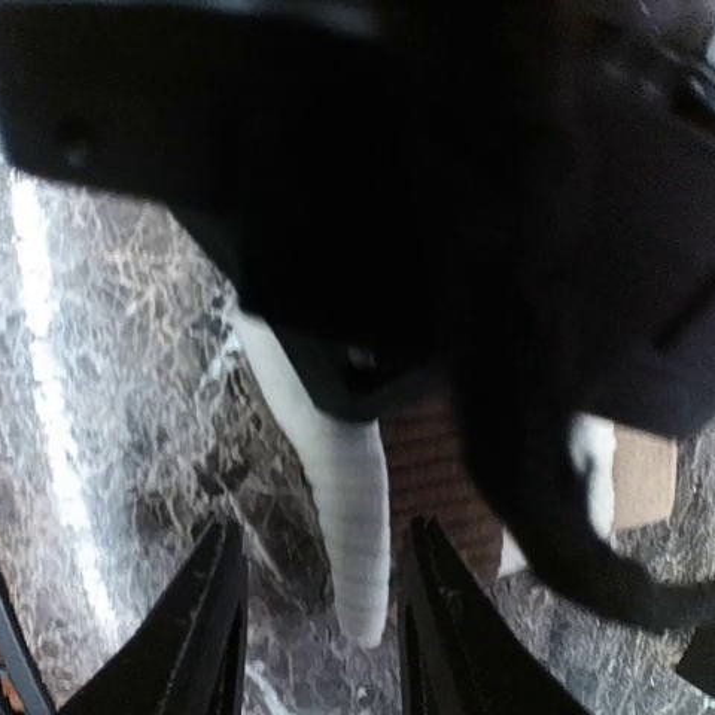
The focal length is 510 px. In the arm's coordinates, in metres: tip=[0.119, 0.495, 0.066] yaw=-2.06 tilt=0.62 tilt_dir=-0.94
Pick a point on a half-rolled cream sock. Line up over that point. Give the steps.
Half-rolled cream sock: at (341, 453)
Where the gripper would land: (266, 463)
Error right in the picture ≈ 0.017 m
Error up in the picture ≈ 0.004 m
Picture right, in the arm's axes = (cos(yaw), sin(yaw)) = (cos(-2.06), sin(-2.06)) = (-0.470, -0.883)
Picture up, in the arm's axes = (-sin(yaw), cos(yaw)) = (0.883, -0.470)
Move = error right · picture right + error up · picture up = 0.017 · (-0.470, -0.883) + 0.004 · (0.883, -0.470) = (-0.004, -0.017) m
New position = tip + move = (0.119, 0.495) + (-0.004, -0.017) = (0.115, 0.478) m
Length of the move = √((-0.004)² + (-0.017)²) = 0.017 m
Lined up before moving (within 0.02 m)? 0.017 < 0.02, so yes
